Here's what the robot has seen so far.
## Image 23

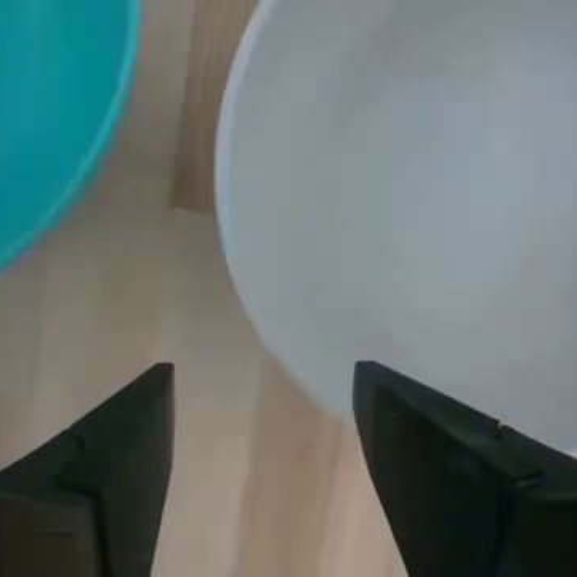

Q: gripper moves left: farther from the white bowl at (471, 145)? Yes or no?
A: yes
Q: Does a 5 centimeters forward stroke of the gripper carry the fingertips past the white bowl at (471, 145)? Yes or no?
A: no
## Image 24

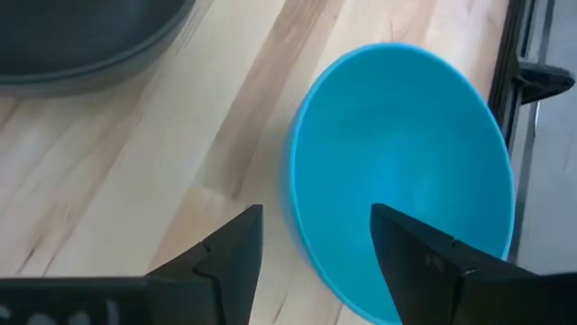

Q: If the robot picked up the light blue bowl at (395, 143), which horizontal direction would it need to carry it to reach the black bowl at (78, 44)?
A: left
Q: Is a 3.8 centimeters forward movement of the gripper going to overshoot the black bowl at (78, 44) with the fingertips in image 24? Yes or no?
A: no
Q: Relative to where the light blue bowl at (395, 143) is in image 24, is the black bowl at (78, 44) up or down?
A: up
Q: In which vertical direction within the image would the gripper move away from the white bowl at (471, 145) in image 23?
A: down
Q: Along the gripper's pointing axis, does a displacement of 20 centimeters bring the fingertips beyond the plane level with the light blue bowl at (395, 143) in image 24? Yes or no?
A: yes
